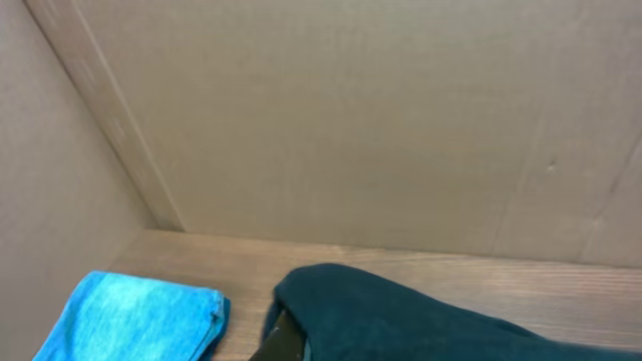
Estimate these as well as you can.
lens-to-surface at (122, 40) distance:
503mm.
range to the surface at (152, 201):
739mm.
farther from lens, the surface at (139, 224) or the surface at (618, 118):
The surface at (139, 224).
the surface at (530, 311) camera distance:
536mm.
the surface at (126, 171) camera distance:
722mm.
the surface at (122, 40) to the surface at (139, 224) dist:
458mm.
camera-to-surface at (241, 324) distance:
572mm.
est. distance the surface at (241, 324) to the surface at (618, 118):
658mm.
